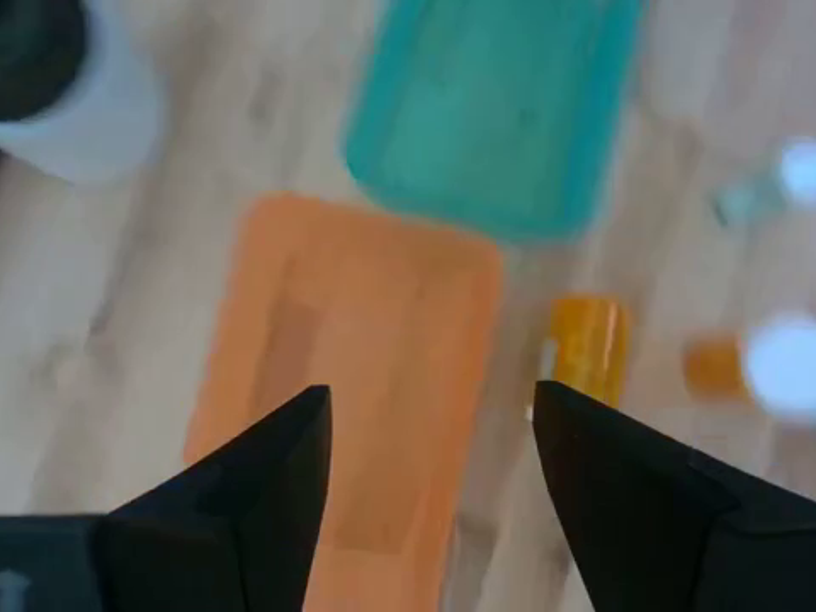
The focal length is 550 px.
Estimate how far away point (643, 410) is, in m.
0.316
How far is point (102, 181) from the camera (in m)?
0.335
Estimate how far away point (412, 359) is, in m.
0.322
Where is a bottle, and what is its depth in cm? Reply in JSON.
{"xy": [772, 366], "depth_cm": 25.0}
